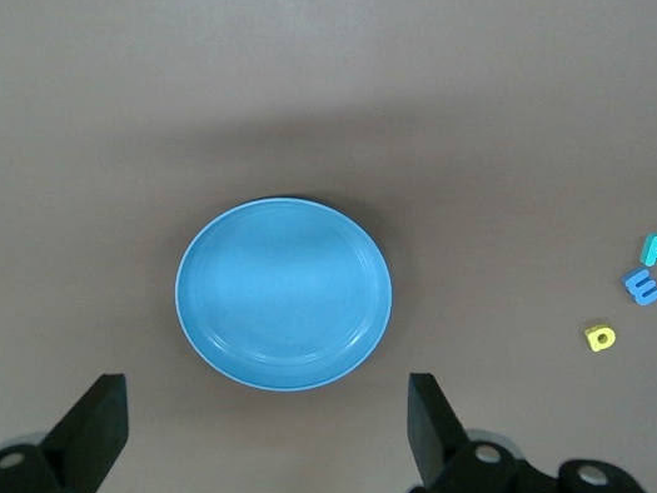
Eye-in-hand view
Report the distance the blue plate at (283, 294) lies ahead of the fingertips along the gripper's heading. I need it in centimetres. About 29.5 cm
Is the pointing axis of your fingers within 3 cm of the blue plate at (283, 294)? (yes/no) No
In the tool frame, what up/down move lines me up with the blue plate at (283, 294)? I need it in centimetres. Down: 5.2 cm
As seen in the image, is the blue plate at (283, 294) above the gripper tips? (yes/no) Yes
